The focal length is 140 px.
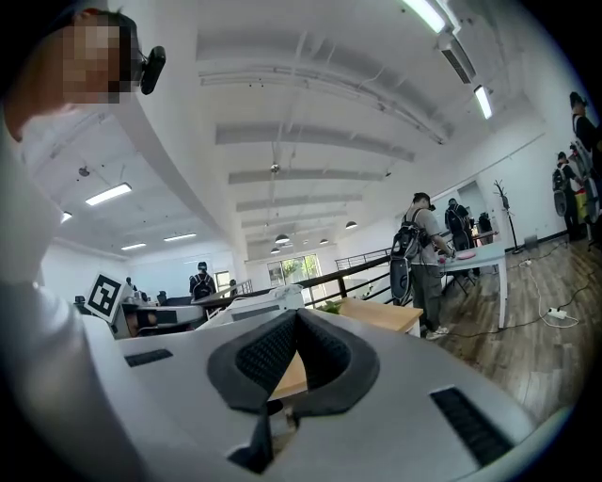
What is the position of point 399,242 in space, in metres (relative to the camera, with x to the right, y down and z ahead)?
(1.136, 0.020, 1.429)

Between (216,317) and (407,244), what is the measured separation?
5.742 feet

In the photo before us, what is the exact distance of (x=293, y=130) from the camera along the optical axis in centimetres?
244.3

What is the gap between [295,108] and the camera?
196.7 centimetres

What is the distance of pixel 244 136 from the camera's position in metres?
2.228

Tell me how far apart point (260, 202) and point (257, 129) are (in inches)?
117.98

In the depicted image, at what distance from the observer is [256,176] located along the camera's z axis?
11.972ft

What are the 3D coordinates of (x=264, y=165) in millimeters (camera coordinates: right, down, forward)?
(-877, -1926, 3348)

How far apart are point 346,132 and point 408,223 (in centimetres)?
264.5

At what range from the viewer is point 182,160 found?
1.047 metres

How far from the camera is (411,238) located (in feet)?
4.154

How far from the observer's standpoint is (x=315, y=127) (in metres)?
2.465

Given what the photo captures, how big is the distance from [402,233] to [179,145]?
2.443 meters

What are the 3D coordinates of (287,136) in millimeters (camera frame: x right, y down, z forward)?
(-237, -2080, 2495)

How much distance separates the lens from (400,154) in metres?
3.530

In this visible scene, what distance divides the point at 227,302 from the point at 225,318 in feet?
2.015

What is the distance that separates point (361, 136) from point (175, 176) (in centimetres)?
377.1

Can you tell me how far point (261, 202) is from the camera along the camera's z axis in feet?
16.702
